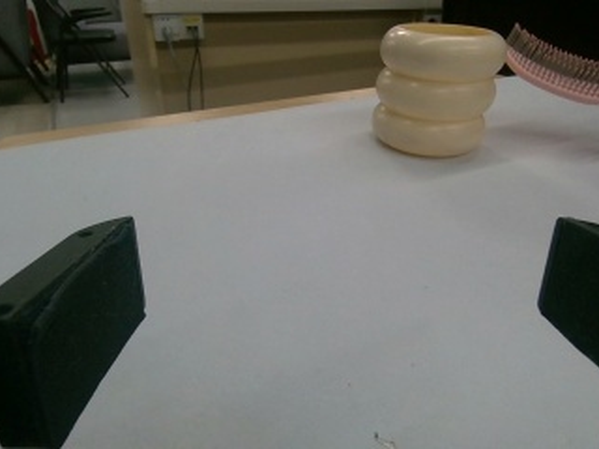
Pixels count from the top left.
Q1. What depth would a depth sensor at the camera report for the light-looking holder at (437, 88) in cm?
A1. That's 32.8 cm.

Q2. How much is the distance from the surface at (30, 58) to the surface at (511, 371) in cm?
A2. Straight line: 387.5 cm.

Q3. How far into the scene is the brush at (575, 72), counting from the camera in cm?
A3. Approximately 37.0 cm.

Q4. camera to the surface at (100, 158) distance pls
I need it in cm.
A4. 35.5 cm.

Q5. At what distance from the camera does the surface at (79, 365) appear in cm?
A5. It's roughly 6.8 cm from the lens.

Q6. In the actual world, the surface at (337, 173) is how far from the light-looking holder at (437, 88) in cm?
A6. Straight line: 10.4 cm.

